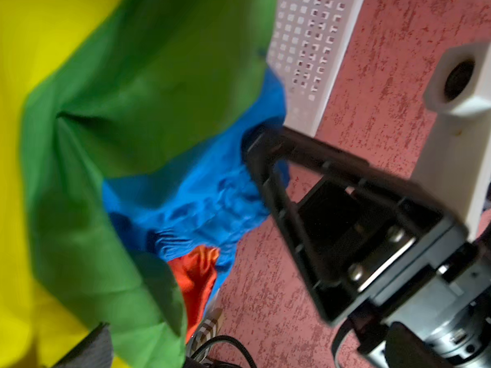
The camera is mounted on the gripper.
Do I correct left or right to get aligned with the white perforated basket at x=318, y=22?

right

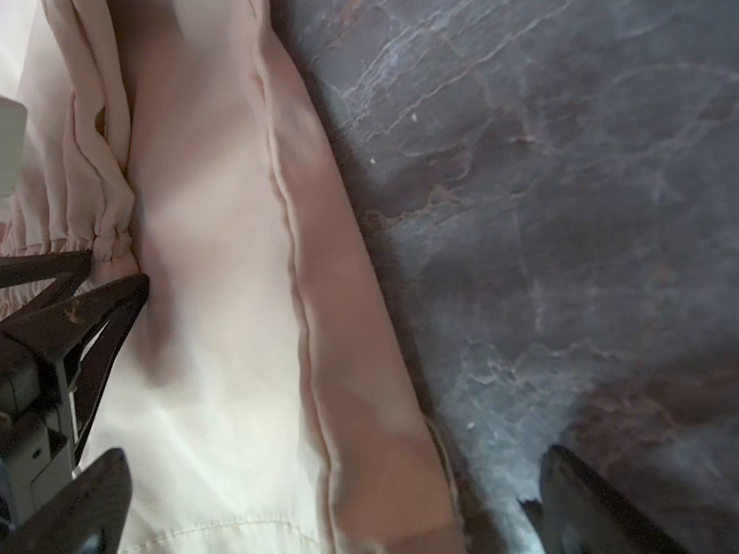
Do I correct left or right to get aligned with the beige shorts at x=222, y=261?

left

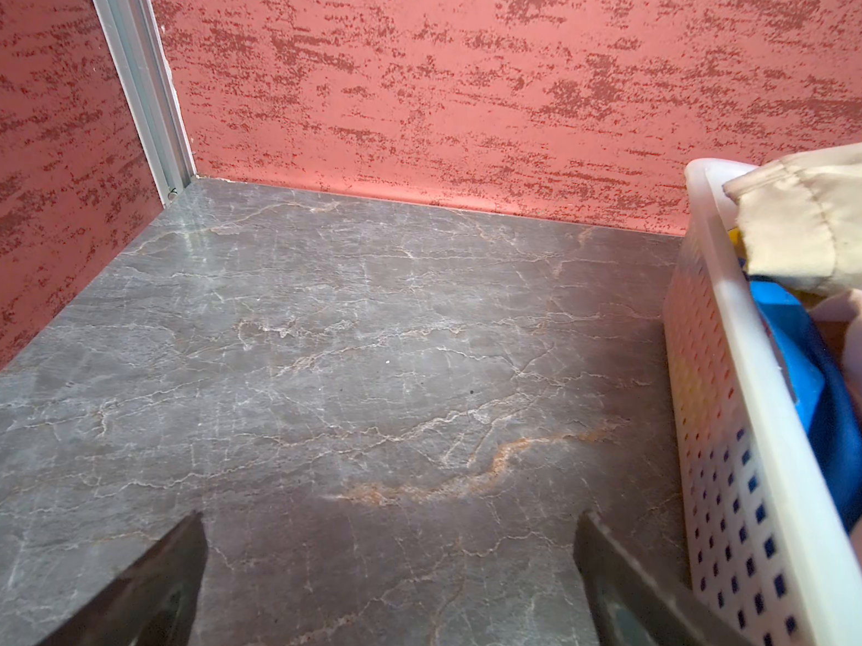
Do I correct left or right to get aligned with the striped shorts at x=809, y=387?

right

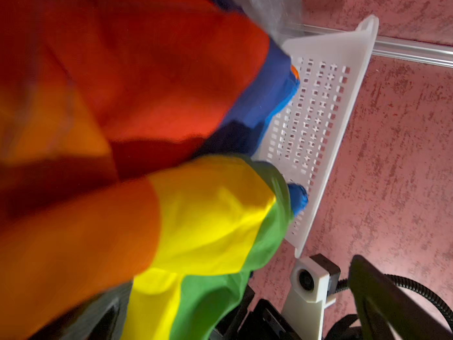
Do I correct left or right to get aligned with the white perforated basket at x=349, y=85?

right

